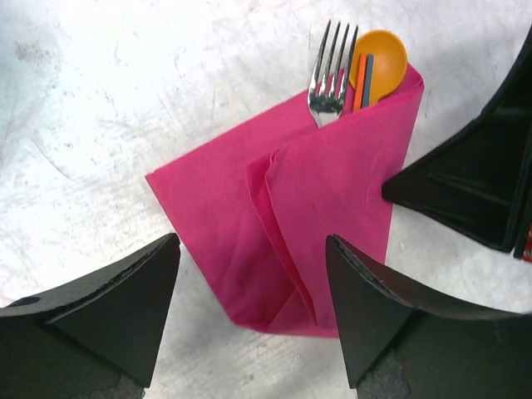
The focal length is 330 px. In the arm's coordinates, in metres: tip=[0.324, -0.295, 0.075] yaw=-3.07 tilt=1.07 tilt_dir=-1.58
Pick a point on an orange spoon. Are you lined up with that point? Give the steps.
Orange spoon: at (381, 43)
Spot straight below the gripper: (243, 246)
Error right in the image ~ 0.091 m
Error up in the image ~ 0.142 m
Image right, in the arm's axes = (cos(yaw), sin(yaw)) = (cos(-3.07), sin(-3.07)) = (-0.997, -0.072)
Image up, in the arm's axes = (-sin(yaw), cos(yaw)) = (0.072, -0.997)
Move = error right * image right + error up * image up = 0.091 * (-0.997, -0.072) + 0.142 * (0.072, -0.997) = (-0.081, -0.148) m
Goal = tip + move = (0.324, -0.295) + (-0.081, -0.148) = (0.243, -0.443) m
Distance to move = sqrt((-0.081)**2 + (-0.148)**2) = 0.169 m
Lined up (within 0.02 m)? 0.169 >= 0.02, so no
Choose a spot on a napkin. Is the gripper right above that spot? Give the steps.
Napkin: at (219, 190)
Spot straight below the gripper: (243, 246)
Error right in the image ~ -0.017 m
Error up in the image ~ 0.035 m
Image right, in the arm's axes = (cos(yaw), sin(yaw)) = (cos(-3.07), sin(-3.07)) = (-0.997, -0.072)
Image up, in the arm's axes = (-sin(yaw), cos(yaw)) = (0.072, -0.997)
Move = error right * image right + error up * image up = -0.017 * (-0.997, -0.072) + 0.035 * (0.072, -0.997) = (0.019, -0.034) m
Goal = tip + move = (0.324, -0.295) + (0.019, -0.034) = (0.343, -0.329) m
Distance to move = sqrt(0.019**2 + (-0.034)**2) = 0.039 m
Lined up (within 0.02 m)? 0.039 >= 0.02, so no
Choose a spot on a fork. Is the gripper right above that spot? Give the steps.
Fork: at (326, 105)
Spot straight below the gripper: (243, 246)
Error right in the image ~ 0.055 m
Error up in the image ~ 0.097 m
Image right, in the arm's axes = (cos(yaw), sin(yaw)) = (cos(-3.07), sin(-3.07)) = (-0.997, -0.072)
Image up, in the arm's axes = (-sin(yaw), cos(yaw)) = (0.072, -0.997)
Move = error right * image right + error up * image up = 0.055 * (-0.997, -0.072) + 0.097 * (0.072, -0.997) = (-0.048, -0.101) m
Goal = tip + move = (0.324, -0.295) + (-0.048, -0.101) = (0.276, -0.396) m
Distance to move = sqrt((-0.048)**2 + (-0.101)**2) = 0.112 m
Lined up (within 0.02 m)? 0.112 >= 0.02, so no
